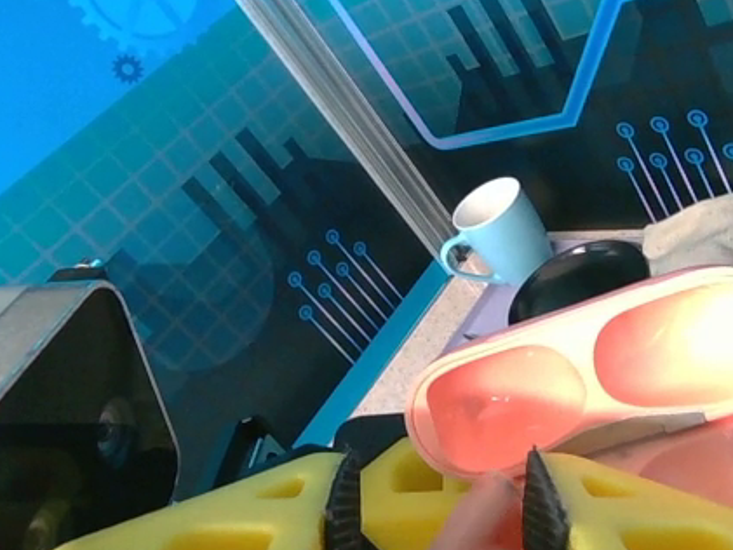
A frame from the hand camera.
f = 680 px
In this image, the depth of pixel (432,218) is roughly 92.3 cm.
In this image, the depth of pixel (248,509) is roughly 7.6 cm.
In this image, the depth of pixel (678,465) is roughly 9.6 cm.
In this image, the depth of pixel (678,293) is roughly 9.6 cm.
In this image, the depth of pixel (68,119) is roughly 69.4 cm.
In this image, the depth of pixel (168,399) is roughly 75.4 cm.
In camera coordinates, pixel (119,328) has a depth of 10.4 cm.
